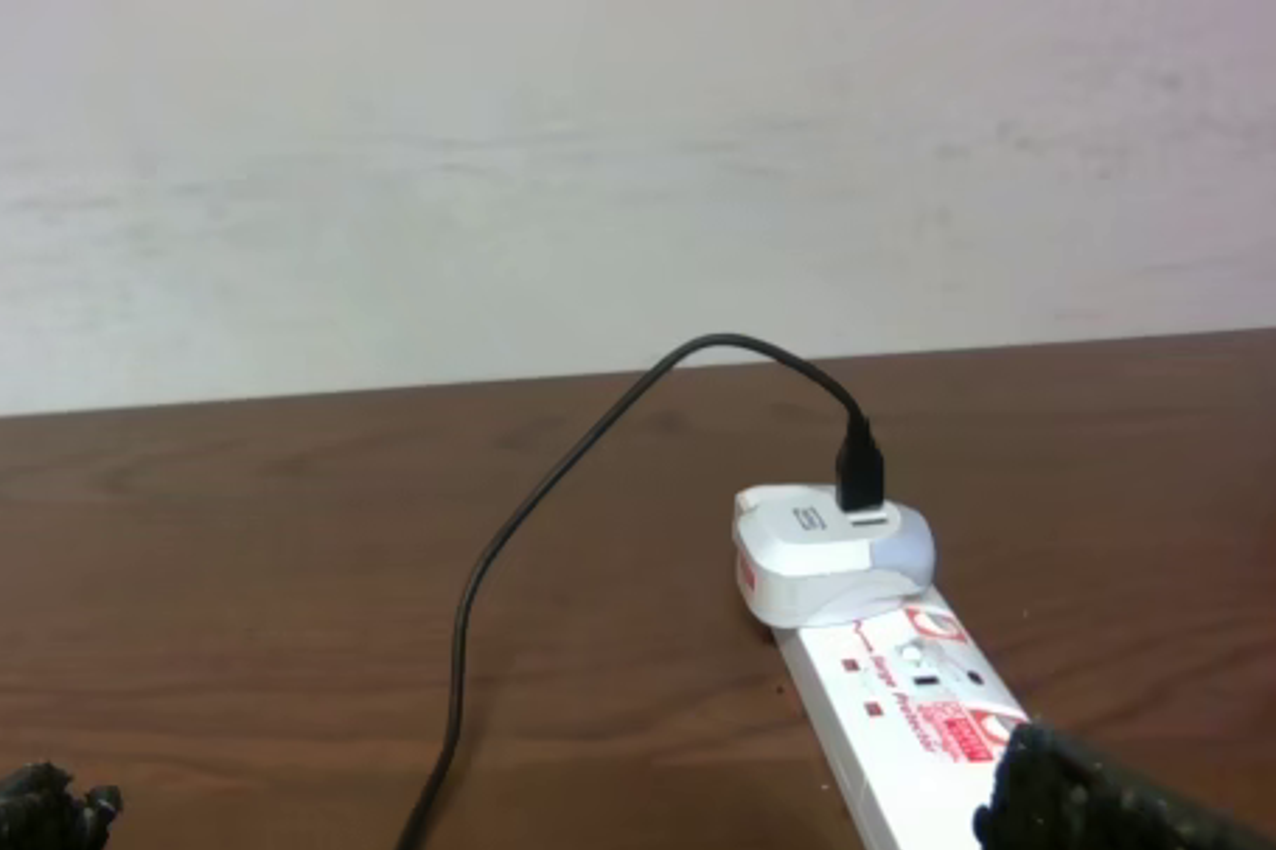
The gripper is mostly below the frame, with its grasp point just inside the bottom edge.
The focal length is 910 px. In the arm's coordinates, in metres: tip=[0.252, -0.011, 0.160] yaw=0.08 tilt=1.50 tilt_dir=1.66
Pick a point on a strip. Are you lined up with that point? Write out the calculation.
Strip: pixel (912, 758)
Going straight down, the gripper lands: below the picture
Offset right in the picture ≈ 0.117 m
Offset up in the picture ≈ 0.148 m
Picture right, in the arm's axes = (cos(yaw), sin(yaw)) = (cos(0.08), sin(0.08)) = (0.997, 0.080)
Picture up, in the arm's axes = (-sin(yaw), cos(yaw)) = (-0.080, 0.997)
Move = offset right · picture right + offset up · picture up = 0.117 · (0.997, 0.080) + 0.148 · (-0.080, 0.997) = (0.105, 0.157) m
Goal = tip + move = (0.252, -0.011) + (0.105, 0.157) = (0.357, 0.146) m
Distance to move = √(0.105² + 0.157²) = 0.189 m
Lined up (within 0.02 m)? 0.189 ≥ 0.02, so no
